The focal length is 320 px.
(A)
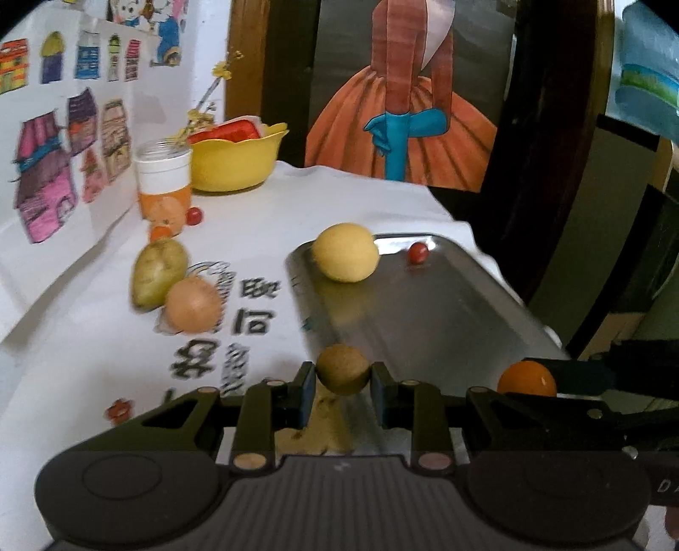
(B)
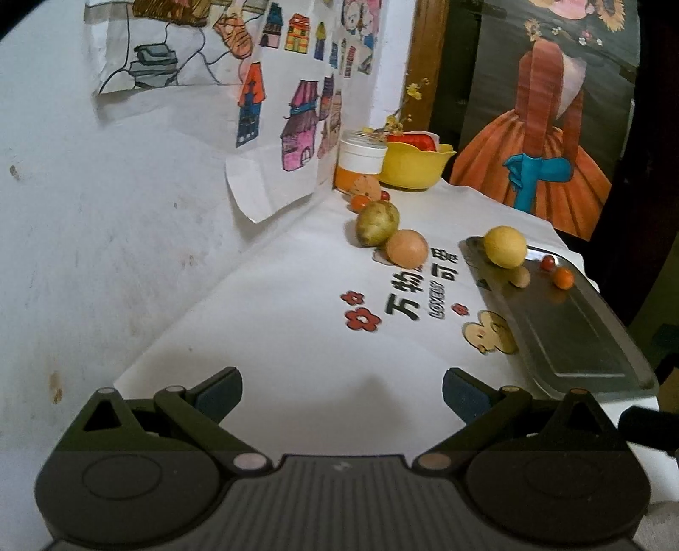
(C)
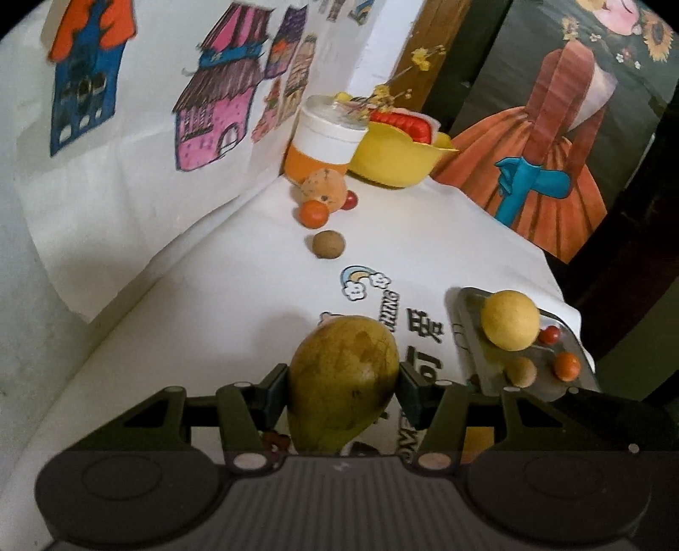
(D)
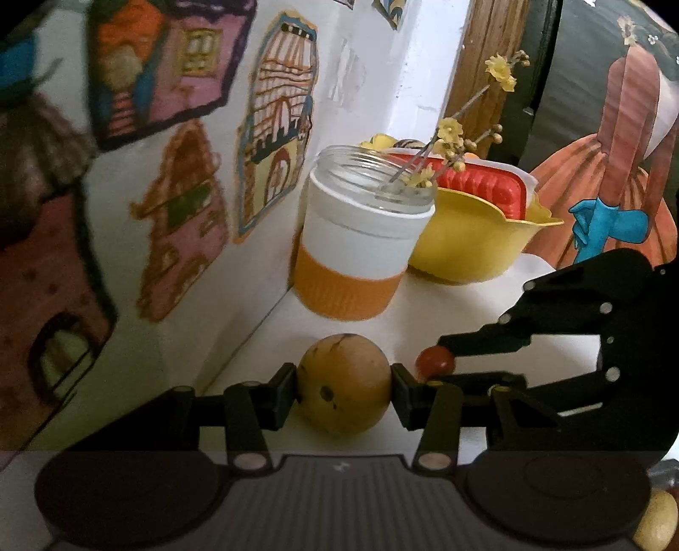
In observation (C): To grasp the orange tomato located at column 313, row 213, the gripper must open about 30 millimetres.
